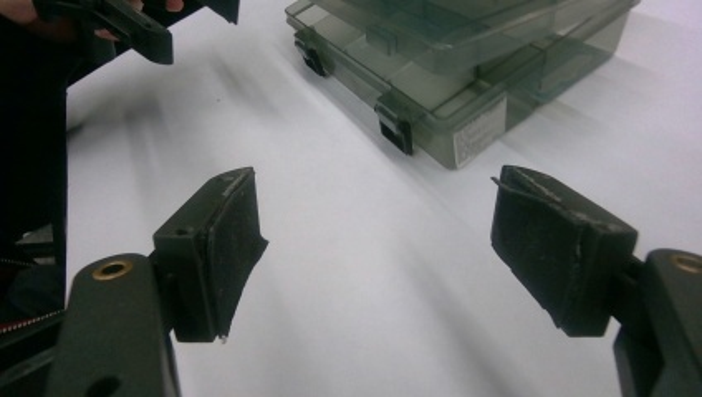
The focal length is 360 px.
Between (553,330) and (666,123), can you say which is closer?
(553,330)

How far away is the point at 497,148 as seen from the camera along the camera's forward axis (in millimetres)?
199

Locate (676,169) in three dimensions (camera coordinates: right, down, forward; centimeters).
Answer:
(14.8, -1.3, 16.2)

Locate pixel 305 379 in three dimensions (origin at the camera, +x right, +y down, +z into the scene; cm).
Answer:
(-2.0, 7.9, 15.7)

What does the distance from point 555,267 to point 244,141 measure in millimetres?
238

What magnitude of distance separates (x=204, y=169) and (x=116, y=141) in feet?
0.43

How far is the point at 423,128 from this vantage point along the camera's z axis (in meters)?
0.19

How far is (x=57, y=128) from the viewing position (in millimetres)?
414

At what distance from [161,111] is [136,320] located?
334 millimetres

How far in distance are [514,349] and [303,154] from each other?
0.17 metres

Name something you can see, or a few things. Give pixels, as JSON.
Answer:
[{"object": "box", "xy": [462, 57]}]

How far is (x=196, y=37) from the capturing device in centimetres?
41.5

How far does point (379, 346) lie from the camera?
155 millimetres

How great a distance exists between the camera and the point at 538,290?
86 mm

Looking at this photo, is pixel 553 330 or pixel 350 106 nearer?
pixel 553 330

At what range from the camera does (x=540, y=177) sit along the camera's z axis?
0.298ft

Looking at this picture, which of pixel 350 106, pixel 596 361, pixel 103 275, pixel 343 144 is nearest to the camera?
pixel 103 275

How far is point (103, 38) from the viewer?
11.24 inches
